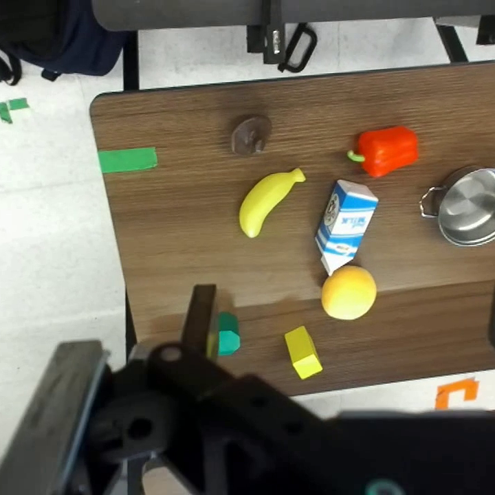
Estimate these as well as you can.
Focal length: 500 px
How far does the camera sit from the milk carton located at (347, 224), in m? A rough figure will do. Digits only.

0.59

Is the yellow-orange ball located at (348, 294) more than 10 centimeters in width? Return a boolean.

false

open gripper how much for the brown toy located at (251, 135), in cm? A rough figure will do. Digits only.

4

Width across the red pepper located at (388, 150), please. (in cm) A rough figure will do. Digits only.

5

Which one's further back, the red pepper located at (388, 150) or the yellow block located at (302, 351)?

yellow block

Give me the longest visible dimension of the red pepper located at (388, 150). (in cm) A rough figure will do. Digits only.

7

